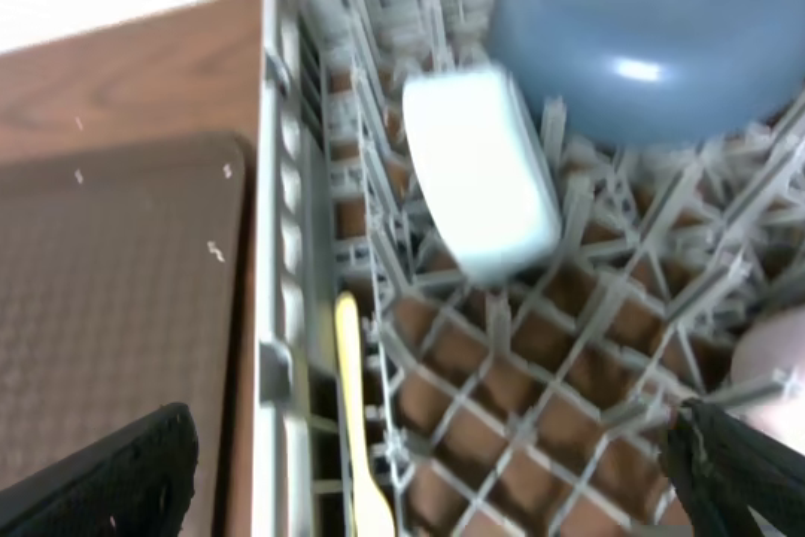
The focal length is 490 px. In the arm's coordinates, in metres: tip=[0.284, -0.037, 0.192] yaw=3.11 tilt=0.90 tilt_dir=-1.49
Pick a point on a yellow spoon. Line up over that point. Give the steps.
Yellow spoon: pixel (367, 506)
Where the gripper would land: (478, 484)
Gap right in the picture ~ -0.059 m
Gap up in the picture ~ -0.012 m
Picture right, in the arm's axes = (cos(yaw), sin(yaw)) = (cos(3.11), sin(3.11)) = (-1.000, 0.032)
Picture up, in the arm's axes = (-sin(yaw), cos(yaw)) = (-0.032, -1.000)
Move = gap right * picture right + gap up * picture up = -0.059 * (-1.000, 0.032) + (-0.012) * (-0.032, -1.000) = (0.059, 0.010) m
Target = tip + move = (0.284, -0.037) + (0.059, 0.010) = (0.343, -0.027) m
Distance to move = sqrt(0.059**2 + 0.010**2) = 0.060 m
Lined up before the move (within 0.02 m)? 0.060 >= 0.02, so no
